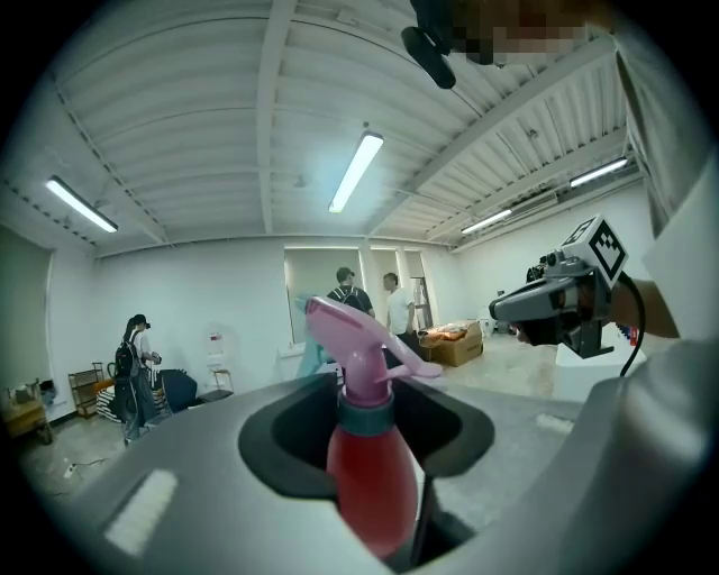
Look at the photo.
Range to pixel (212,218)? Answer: Depth: 192.5cm.
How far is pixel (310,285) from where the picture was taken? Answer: Its depth is about 293.5cm.
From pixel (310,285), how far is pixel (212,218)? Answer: I get 192.2cm.
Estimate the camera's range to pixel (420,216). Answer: Roughly 313.2cm from the viewpoint.
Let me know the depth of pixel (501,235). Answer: Depth: 350.6cm.
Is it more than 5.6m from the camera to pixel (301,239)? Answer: No.
